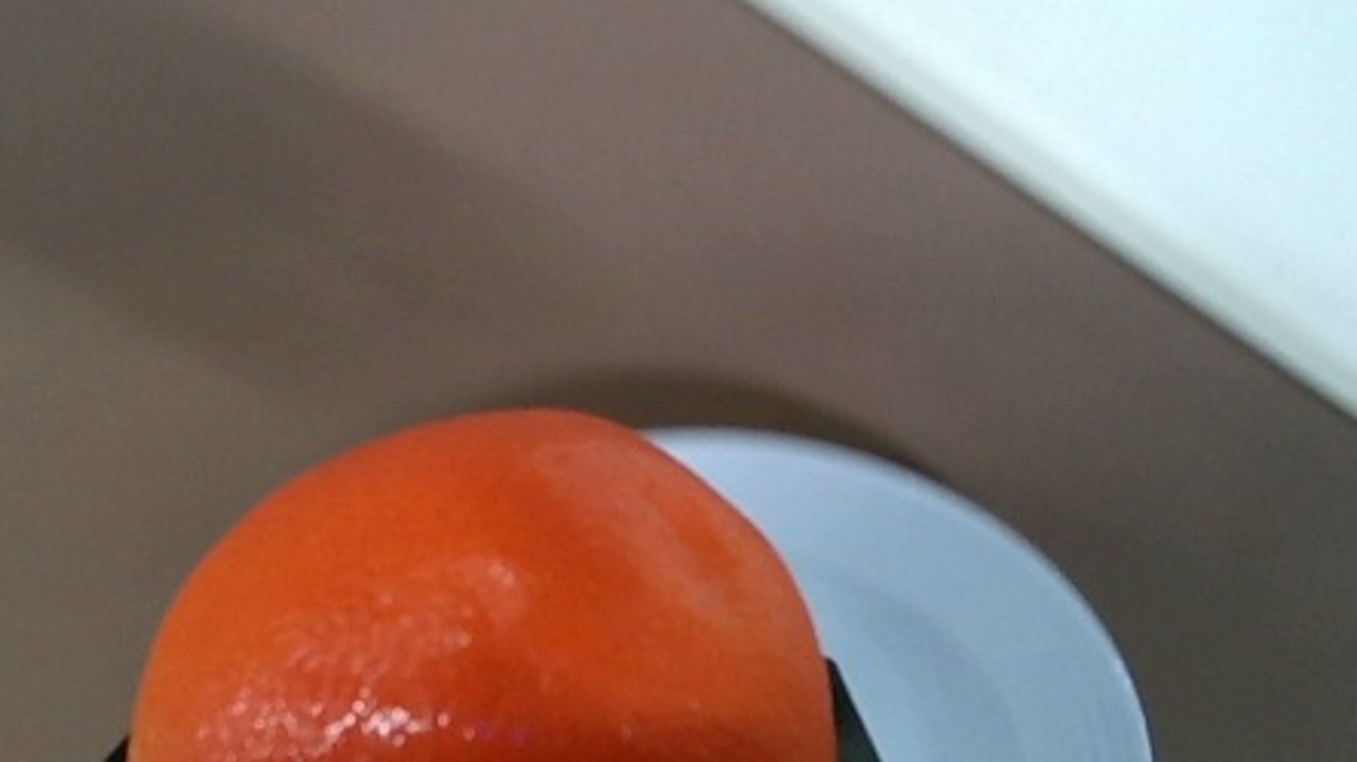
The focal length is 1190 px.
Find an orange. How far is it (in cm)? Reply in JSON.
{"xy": [482, 717], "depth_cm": 10.4}
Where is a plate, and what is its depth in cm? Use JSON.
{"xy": [987, 677], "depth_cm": 29.6}
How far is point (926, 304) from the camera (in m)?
0.284
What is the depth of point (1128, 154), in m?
0.264
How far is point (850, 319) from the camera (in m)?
0.288
